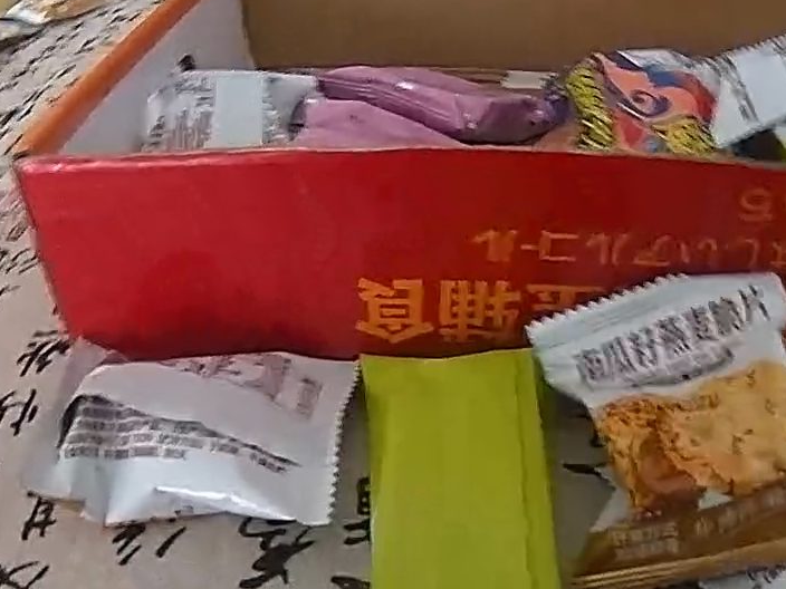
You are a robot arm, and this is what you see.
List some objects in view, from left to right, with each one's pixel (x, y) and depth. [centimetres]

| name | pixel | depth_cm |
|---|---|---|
| white snack packet | [192, 110] | 25.8 |
| white snack packet | [257, 436] | 18.4 |
| purple snack packet | [325, 122] | 24.6 |
| purple snack packet | [456, 107] | 28.6 |

